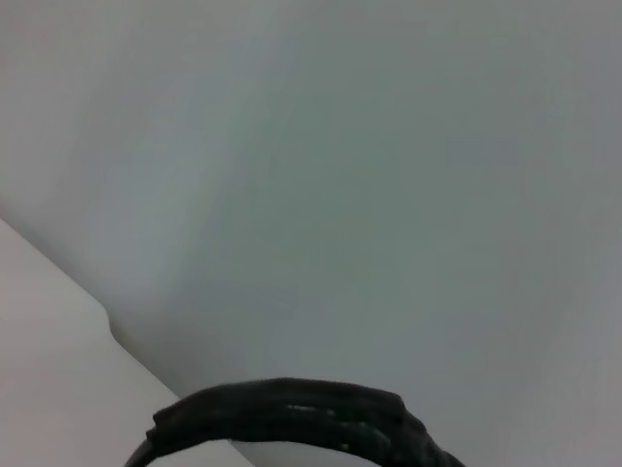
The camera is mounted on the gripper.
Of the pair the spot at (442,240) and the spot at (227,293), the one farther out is the spot at (227,293).
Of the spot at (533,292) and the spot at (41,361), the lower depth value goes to the spot at (533,292).
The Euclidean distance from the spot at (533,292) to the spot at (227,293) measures 0.22 m.
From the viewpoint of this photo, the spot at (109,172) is 0.57 m away.
